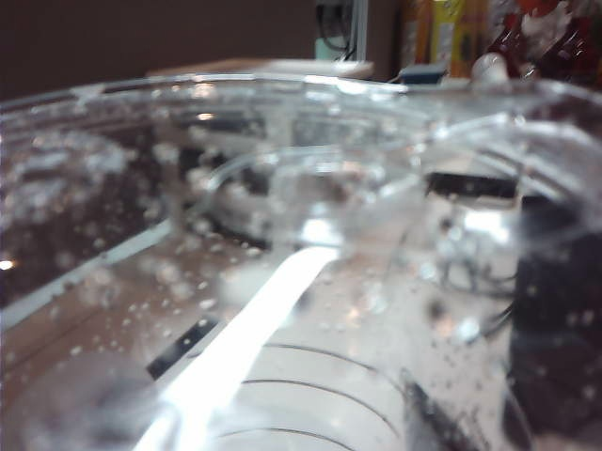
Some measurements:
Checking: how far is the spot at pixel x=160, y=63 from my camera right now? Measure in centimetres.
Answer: 38.5 centimetres
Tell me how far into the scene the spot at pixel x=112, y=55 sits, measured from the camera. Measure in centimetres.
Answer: 34.1 centimetres
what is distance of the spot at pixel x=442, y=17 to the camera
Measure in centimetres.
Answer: 79.4 centimetres
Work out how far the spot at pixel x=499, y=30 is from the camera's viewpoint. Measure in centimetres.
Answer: 76.3 centimetres
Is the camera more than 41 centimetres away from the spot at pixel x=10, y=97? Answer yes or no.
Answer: No
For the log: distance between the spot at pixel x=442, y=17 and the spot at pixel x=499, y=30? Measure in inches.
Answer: 4.1 inches
